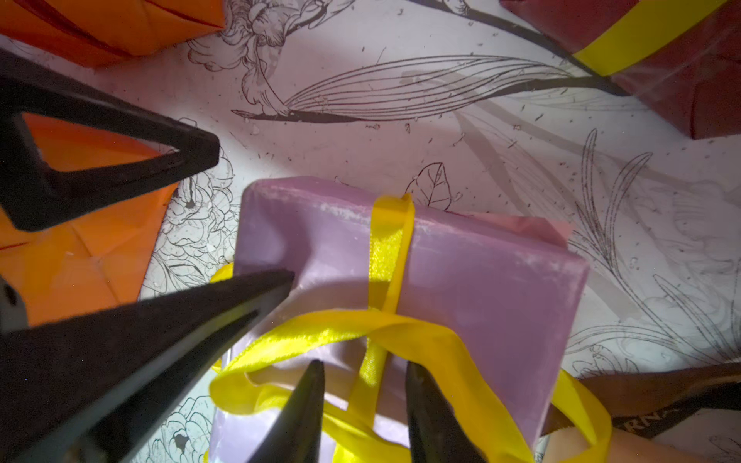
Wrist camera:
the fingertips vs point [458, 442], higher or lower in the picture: higher
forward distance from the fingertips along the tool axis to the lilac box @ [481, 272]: 15 millimeters
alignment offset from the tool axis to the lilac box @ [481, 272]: 42 millimeters to the right, 32 millimeters up
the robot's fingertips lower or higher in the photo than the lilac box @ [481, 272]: lower
